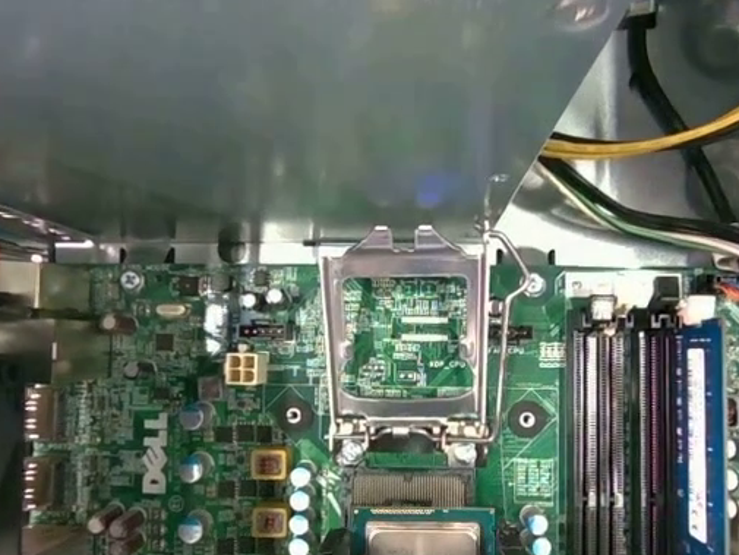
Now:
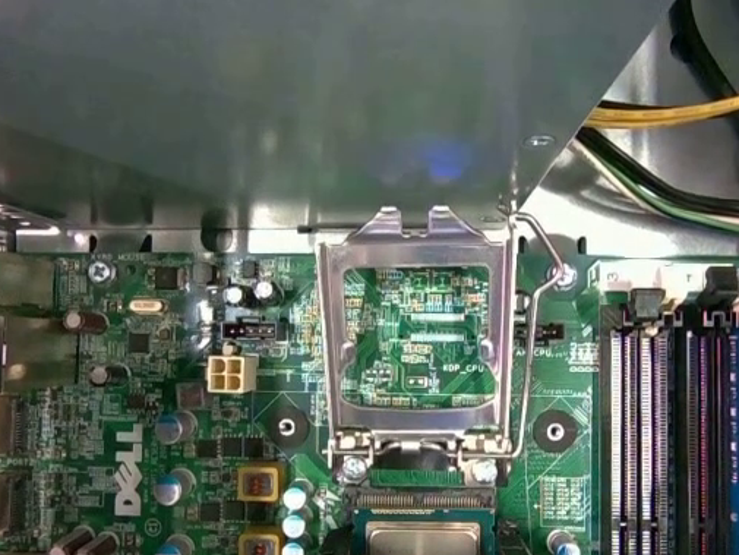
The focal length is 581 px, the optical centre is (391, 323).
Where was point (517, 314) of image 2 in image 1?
[492, 317]
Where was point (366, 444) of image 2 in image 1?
[362, 430]
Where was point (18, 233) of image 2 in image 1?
[57, 246]
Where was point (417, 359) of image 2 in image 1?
[407, 356]
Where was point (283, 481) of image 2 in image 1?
[290, 462]
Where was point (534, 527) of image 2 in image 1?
[509, 504]
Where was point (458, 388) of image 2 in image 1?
[442, 382]
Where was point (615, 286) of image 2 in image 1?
[579, 292]
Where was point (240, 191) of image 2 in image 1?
[253, 210]
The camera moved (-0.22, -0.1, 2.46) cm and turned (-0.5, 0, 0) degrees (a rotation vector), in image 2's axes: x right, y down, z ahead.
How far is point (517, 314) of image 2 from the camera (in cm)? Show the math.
In image 1: (492, 317)
Lens distortion: small
Without the rotation = (492, 317) rotated by (0.5, 0, 0) degrees = (492, 312)
Shift in x = 492 - 517 = -25 px
Pixels from centre = 492 - 391 = 101 px
Depth = (focal length * move right - pixels from centre * move ahead) / shift = (581 * (-0.22) - 101 * 2.46) / (-25) = (-127.82 - 248.46) / (-25) = -376.28 / (-25) = 15.1 cm
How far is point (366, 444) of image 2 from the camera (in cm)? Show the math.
In image 1: (362, 430)
Lens distortion: small
Without the rotation = (362, 430) rotated by (0.5, 0, 0) degrees = (362, 425)
Shift in y = 425 - 444 = -19 px
Pixels from centre = 425 - 323 = 102 px
Depth = (focal length * move down - pixels from centre * move ahead) / shift = (581 * (-0.1) - 102 * 2.46) / (-19) = (-58.1 - 250.92) / (-19) = -309.02 / (-19) = 16.3 cm
